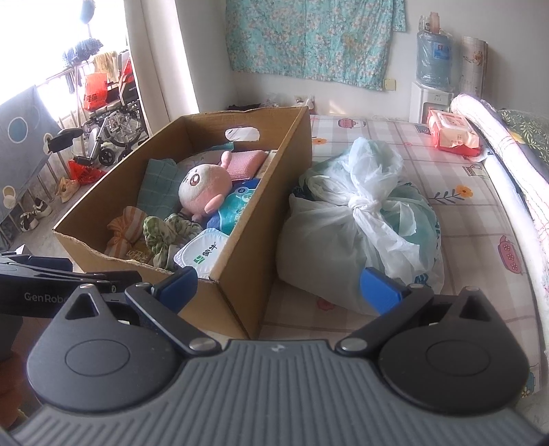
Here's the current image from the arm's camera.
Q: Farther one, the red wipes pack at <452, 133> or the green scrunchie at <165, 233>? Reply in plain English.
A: The red wipes pack, I'd say.
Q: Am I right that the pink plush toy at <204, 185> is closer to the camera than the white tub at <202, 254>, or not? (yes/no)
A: No.
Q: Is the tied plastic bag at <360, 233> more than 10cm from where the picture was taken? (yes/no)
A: Yes.
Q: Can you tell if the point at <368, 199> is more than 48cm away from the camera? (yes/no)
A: No.
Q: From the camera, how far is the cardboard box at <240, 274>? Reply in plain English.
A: The camera is 21.1cm from the cardboard box at <240, 274>.
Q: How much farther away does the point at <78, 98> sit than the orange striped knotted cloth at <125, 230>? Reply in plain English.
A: 135.0cm behind.
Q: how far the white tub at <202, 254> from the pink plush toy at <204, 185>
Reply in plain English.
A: Roughly 13.0cm in a straight line.
